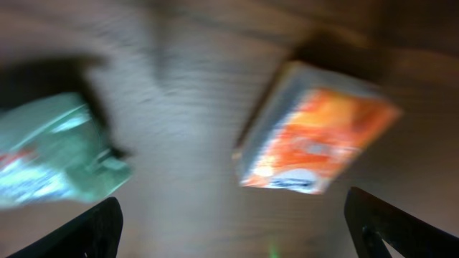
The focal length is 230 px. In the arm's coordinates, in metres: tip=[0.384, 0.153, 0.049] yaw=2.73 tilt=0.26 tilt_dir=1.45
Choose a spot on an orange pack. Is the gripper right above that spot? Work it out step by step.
Orange pack: pixel (325, 115)
Spot straight below the gripper: (220, 124)
Error right in the picture ≈ 0.046 m
Error up in the picture ≈ 0.027 m
Picture right, in the arm's axes = (cos(yaw), sin(yaw)) = (cos(2.73), sin(2.73)) = (-0.916, 0.400)
Picture up, in the arm's axes = (-sin(yaw), cos(yaw)) = (-0.400, -0.916)
Move = error right × picture right + error up × picture up = 0.046 × (-0.916, 0.400) + 0.027 × (-0.400, -0.916) = (-0.053, -0.006) m
Target = tip + move = (0.384, 0.153) + (-0.053, -0.006) = (0.331, 0.147) m
Distance to move = √((-0.053)² + (-0.006)²) = 0.053 m
Lined up (within 0.02 m)? 0.053 ≥ 0.02, so no
